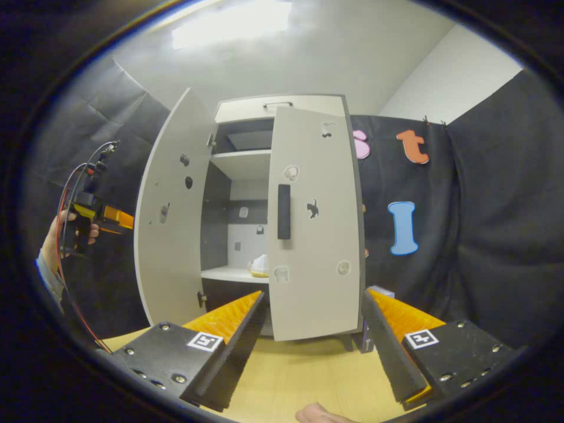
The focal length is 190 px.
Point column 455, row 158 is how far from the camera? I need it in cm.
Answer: 75.8 cm
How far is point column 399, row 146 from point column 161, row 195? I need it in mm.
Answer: 1169 mm
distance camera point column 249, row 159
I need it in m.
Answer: 0.673 m
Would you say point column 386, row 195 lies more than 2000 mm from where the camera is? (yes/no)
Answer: no
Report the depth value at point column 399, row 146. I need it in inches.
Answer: 35.1 in
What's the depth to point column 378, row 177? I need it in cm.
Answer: 89.7 cm
